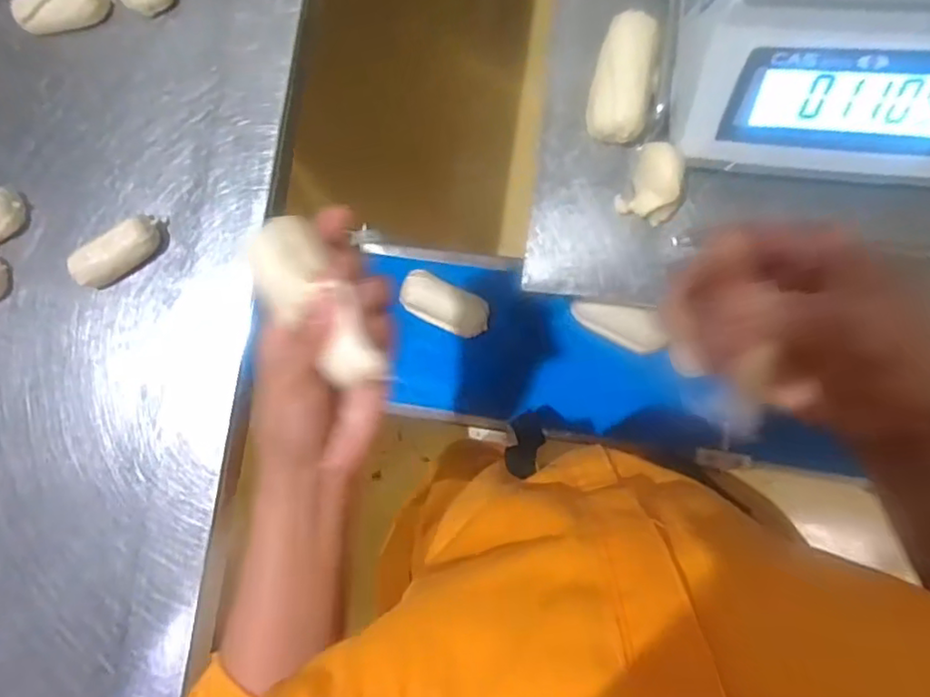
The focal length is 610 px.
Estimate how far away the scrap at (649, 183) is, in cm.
42.0
